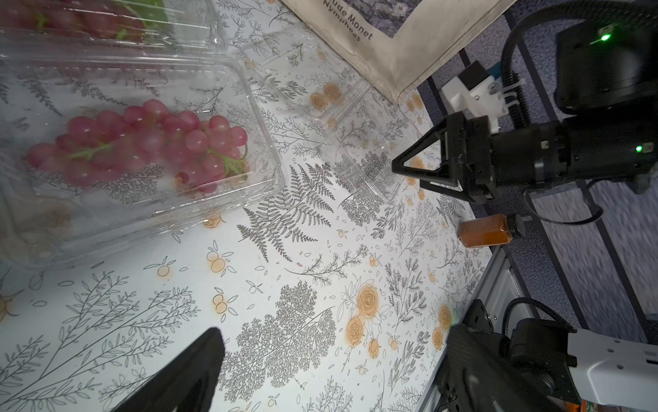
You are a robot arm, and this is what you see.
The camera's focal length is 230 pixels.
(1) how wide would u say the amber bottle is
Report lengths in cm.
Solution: 5.5cm
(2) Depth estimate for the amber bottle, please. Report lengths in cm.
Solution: 45.3cm
